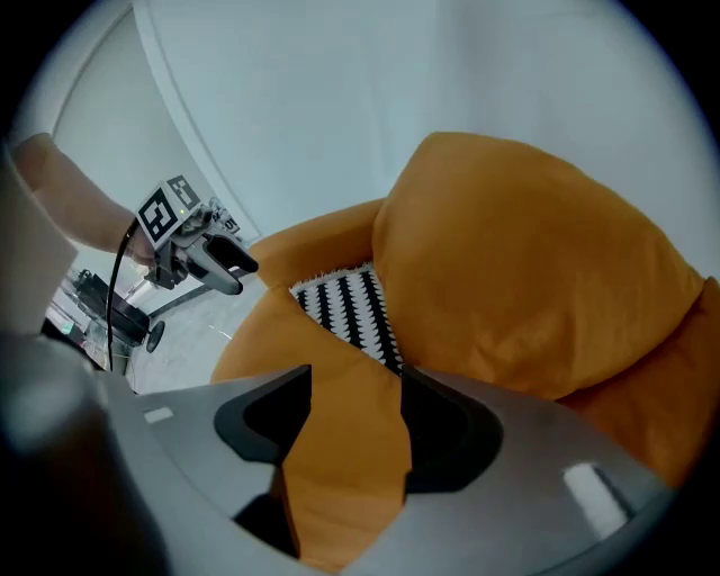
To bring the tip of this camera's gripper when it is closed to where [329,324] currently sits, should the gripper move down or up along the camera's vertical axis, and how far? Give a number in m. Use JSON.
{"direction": "down", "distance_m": 0.047}

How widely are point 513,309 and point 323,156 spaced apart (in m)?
1.082

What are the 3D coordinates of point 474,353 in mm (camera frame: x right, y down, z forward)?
(121, 72, 152)

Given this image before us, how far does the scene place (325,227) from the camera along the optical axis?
43.0cm

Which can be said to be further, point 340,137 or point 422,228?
point 340,137

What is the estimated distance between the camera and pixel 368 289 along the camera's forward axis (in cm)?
44.3

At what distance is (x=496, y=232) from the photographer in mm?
134

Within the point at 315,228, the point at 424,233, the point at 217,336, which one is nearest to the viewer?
the point at 424,233

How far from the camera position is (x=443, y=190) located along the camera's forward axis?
0.658 feet

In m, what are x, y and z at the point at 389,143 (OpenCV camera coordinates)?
(0.150, -0.697, 0.688)

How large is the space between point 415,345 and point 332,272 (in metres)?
0.350

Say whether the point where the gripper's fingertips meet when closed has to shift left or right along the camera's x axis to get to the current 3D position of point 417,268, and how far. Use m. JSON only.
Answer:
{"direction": "right", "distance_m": 0.089}

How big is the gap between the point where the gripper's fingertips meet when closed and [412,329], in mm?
159

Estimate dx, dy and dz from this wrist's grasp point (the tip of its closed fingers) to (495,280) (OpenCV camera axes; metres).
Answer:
(0.135, -0.057, 0.029)

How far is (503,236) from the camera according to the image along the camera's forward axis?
128 mm

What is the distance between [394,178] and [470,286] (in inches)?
35.97

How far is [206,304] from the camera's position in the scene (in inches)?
50.60

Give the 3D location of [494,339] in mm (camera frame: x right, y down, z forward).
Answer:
(129, 52, 134)

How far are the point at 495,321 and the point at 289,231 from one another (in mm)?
487

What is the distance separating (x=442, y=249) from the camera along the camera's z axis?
0.635 ft

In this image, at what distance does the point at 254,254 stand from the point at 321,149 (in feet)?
2.473

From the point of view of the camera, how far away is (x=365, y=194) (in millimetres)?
1027

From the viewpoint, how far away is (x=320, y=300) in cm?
46.5

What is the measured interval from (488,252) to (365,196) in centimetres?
105.6

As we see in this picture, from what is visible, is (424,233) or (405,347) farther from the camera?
(405,347)

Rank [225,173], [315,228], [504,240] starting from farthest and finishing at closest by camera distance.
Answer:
1. [225,173]
2. [315,228]
3. [504,240]

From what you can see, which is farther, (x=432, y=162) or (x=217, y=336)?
(x=217, y=336)
